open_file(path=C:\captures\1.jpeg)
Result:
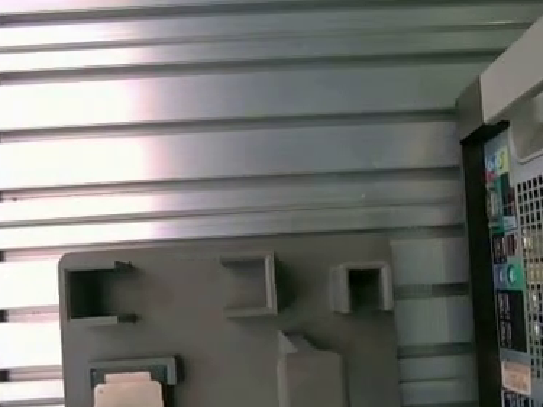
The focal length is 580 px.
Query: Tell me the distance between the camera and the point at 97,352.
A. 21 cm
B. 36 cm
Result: B.
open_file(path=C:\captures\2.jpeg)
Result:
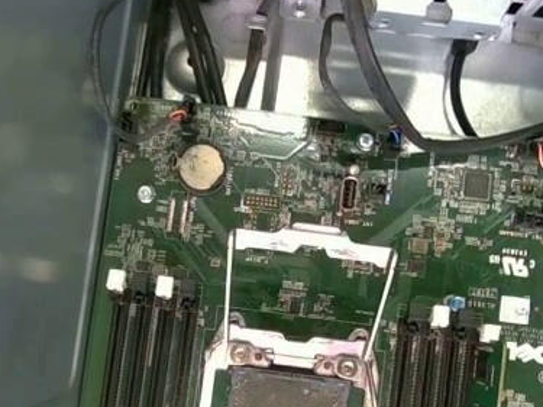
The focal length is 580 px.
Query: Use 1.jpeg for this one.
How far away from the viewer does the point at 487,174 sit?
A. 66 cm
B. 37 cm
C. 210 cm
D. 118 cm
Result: B.
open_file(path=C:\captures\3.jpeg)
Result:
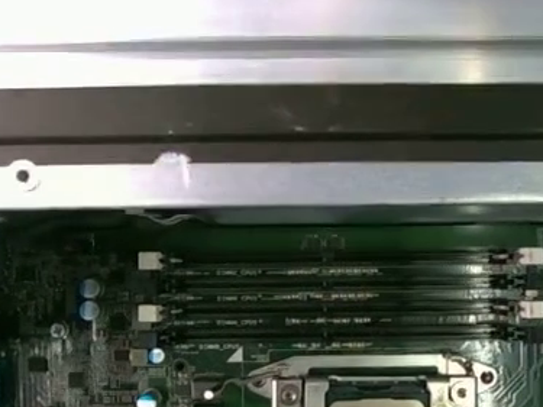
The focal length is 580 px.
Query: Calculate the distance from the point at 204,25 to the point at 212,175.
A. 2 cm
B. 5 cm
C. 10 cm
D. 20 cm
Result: D.
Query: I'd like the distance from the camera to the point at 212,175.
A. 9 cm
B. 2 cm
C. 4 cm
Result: A.
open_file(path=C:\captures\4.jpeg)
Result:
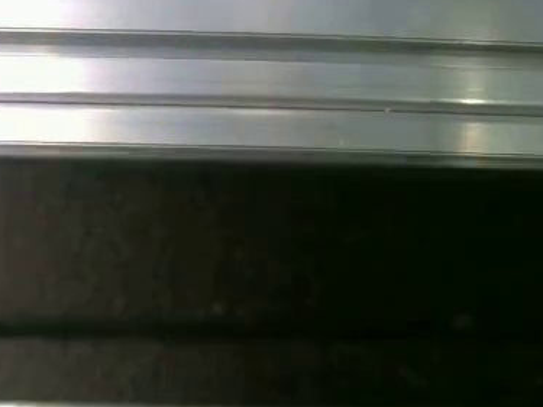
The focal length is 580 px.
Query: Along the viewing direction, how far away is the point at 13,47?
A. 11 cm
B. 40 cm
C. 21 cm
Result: C.
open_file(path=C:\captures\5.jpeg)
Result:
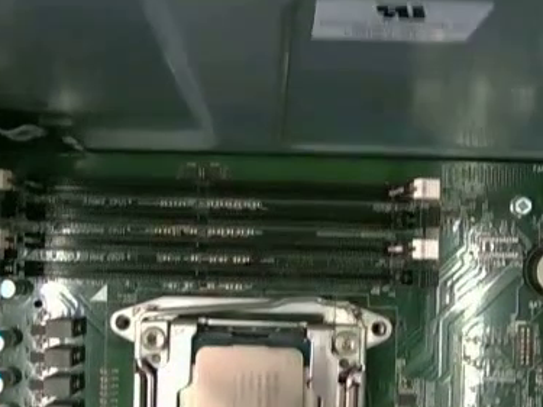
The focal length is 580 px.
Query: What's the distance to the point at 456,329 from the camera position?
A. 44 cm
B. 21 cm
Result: B.
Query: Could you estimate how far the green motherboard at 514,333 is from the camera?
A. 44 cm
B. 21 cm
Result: B.
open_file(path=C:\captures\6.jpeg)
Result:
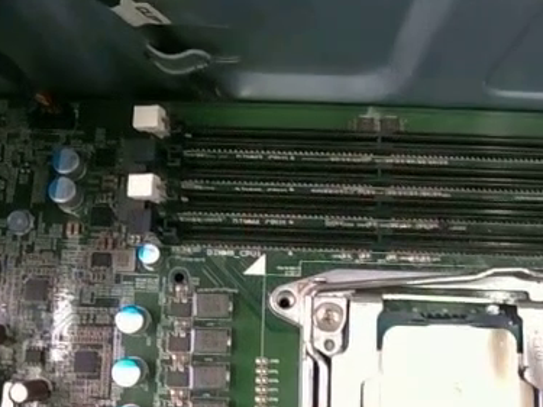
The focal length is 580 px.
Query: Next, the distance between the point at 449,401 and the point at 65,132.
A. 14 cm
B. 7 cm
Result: A.
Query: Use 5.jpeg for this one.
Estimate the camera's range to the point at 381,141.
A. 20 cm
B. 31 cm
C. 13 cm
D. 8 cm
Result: A.
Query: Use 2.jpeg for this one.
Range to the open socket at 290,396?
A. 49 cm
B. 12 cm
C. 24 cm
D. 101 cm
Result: C.
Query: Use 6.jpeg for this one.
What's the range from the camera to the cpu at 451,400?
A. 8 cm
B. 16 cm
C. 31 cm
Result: B.
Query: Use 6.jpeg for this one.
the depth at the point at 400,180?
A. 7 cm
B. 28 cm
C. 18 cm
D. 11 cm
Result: C.
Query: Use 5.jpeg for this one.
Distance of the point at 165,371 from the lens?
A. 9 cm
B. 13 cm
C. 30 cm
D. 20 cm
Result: D.
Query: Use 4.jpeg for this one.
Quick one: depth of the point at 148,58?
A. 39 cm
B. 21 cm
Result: B.
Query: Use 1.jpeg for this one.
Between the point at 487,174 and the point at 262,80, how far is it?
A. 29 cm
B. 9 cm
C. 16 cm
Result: C.
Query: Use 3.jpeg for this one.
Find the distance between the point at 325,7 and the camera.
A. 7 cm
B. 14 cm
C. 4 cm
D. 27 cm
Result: D.
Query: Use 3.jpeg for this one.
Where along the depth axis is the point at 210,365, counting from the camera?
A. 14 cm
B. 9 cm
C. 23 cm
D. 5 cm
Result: C.
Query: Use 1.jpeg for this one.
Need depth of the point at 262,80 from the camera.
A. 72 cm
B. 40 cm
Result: B.
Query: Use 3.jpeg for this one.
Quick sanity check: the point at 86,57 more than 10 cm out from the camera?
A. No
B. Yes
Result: B.
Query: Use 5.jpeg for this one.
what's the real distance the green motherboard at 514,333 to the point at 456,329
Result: 2 cm.
